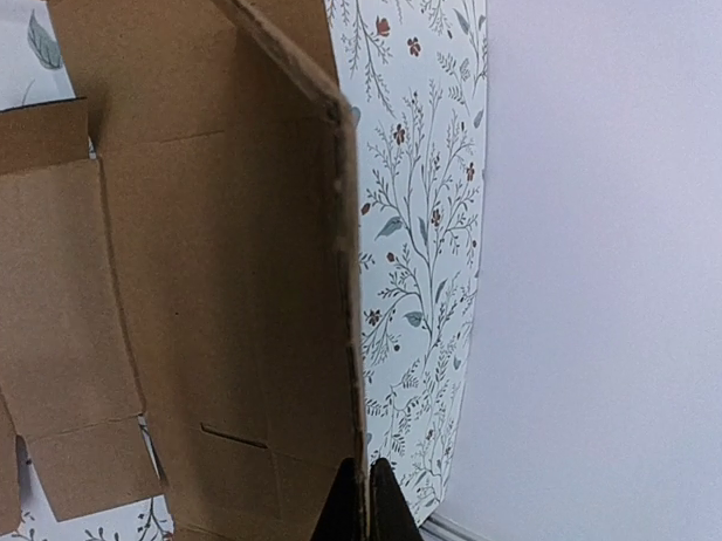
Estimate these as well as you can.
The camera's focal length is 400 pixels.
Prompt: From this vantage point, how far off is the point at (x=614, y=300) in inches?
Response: 13.6 in

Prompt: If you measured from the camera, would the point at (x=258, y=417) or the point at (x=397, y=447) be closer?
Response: the point at (x=258, y=417)

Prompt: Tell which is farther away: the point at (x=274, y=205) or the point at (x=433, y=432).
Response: the point at (x=433, y=432)

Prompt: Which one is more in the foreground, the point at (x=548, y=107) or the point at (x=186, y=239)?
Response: the point at (x=186, y=239)

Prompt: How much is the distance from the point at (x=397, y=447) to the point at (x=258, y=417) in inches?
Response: 11.8 in

